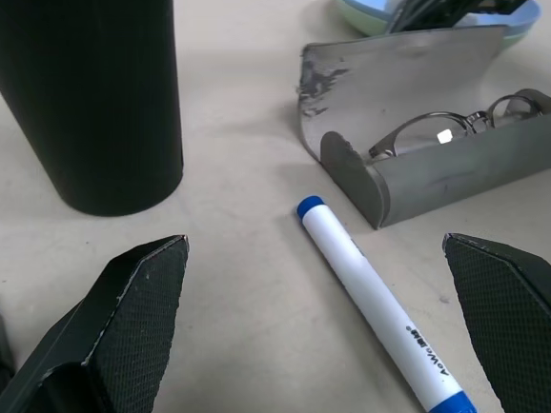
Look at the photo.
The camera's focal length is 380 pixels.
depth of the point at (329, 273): 15.7 centimetres
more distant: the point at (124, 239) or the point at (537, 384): the point at (124, 239)
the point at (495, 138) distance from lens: 19.1 centimetres
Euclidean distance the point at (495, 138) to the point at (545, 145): 3.6 centimetres
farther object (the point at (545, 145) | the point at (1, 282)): the point at (545, 145)
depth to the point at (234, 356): 12.8 centimetres
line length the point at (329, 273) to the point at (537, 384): 9.6 centimetres
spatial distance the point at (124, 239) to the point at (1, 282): 4.6 centimetres
